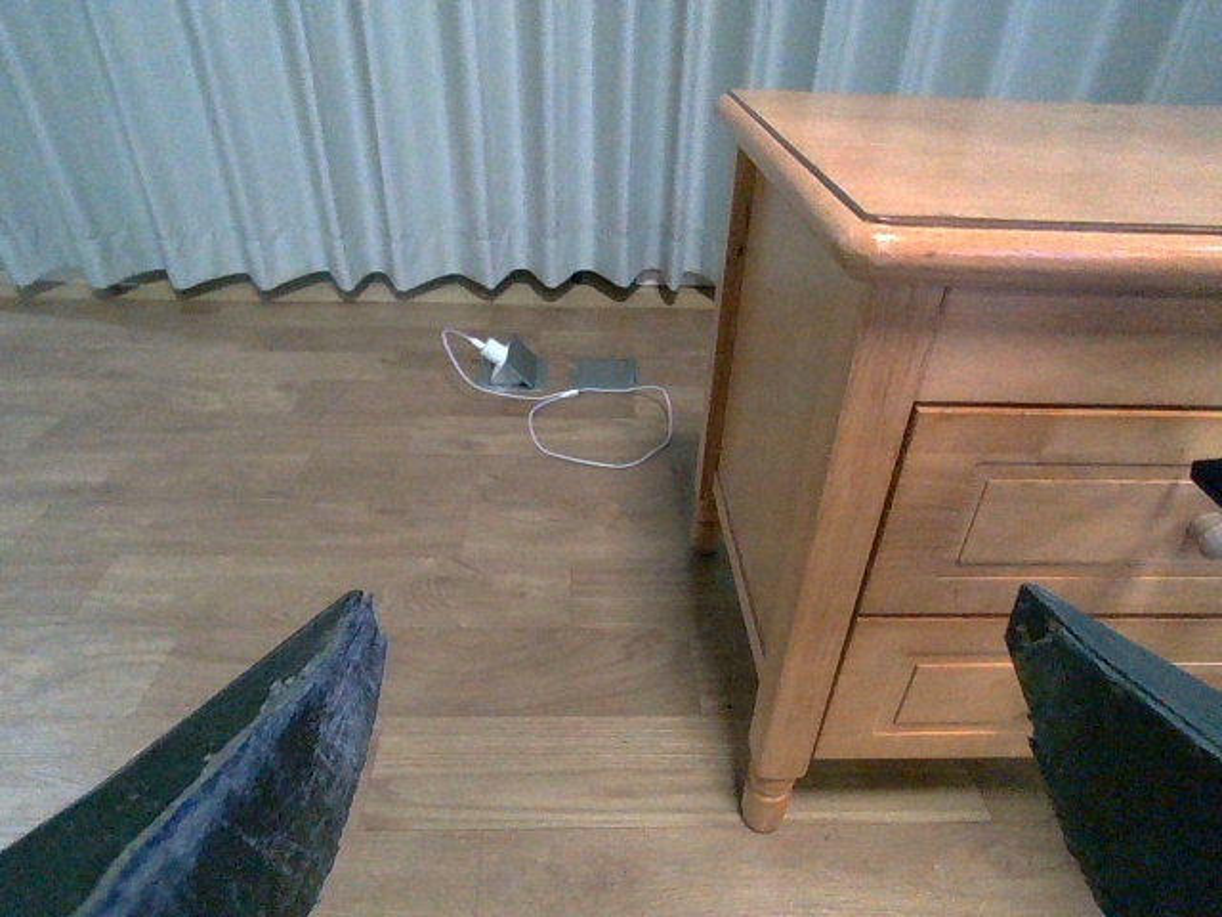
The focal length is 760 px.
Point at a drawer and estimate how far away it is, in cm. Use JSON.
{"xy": [1072, 501], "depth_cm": 42.5}
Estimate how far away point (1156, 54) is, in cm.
135.6
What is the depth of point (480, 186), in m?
1.50
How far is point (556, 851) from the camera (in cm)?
62.9
